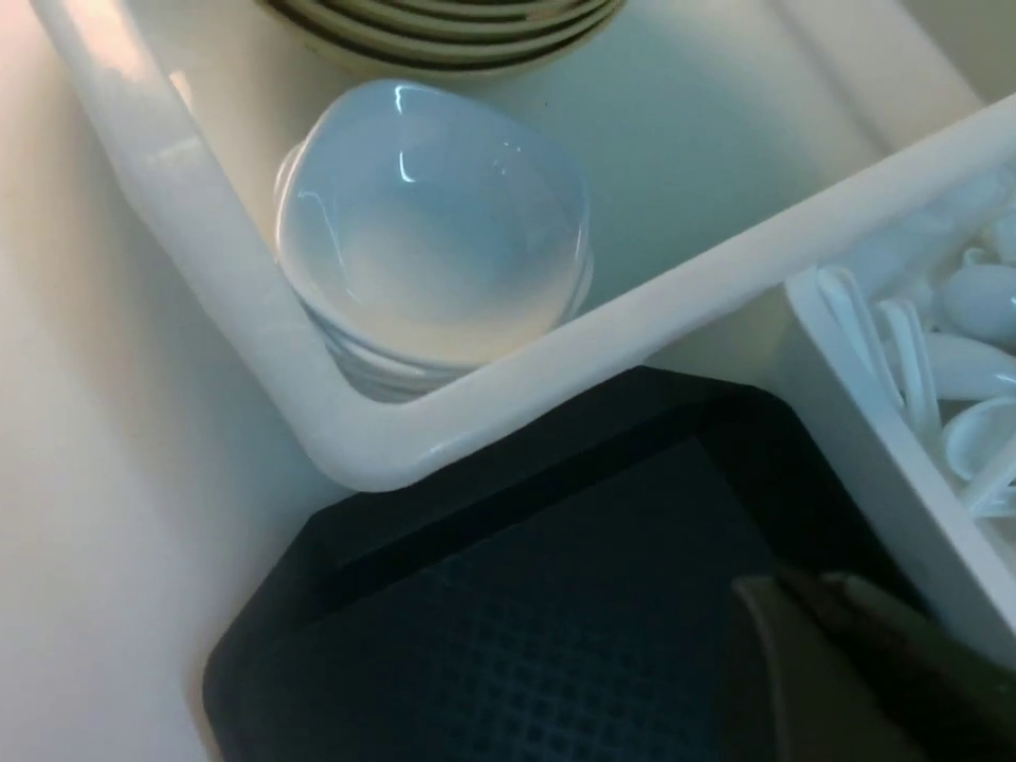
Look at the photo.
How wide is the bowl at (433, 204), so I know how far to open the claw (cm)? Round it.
13

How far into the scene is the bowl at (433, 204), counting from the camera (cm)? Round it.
43

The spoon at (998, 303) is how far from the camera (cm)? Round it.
46

